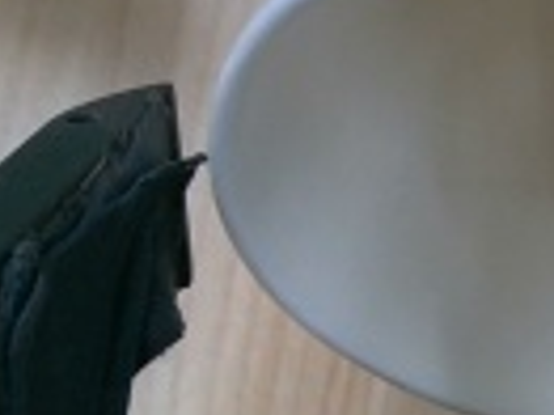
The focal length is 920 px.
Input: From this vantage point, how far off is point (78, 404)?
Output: 3.2 inches
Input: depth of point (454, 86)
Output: 4.4 inches
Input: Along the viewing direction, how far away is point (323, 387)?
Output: 7.6 inches
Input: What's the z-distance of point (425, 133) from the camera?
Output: 4.1 inches
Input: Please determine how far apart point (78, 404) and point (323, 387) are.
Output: 4.5 inches
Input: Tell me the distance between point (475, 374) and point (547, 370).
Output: 0.3 inches
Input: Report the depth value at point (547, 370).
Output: 3.7 inches
